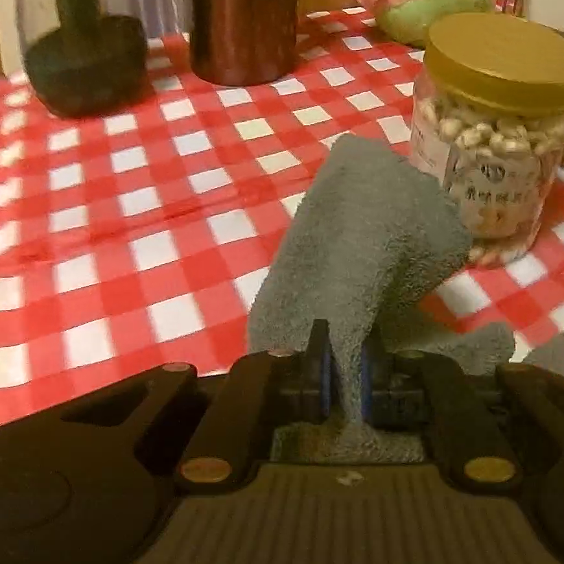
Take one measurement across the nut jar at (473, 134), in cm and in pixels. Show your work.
Actual size ≈ 9.0 cm
Opposite edges: (412, 118), (561, 157)
Size in pixels = √((561 - 412)² + (157 - 118)²) = 154 px
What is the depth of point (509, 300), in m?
0.29
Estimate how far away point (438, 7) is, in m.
0.49
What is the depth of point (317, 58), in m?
0.50
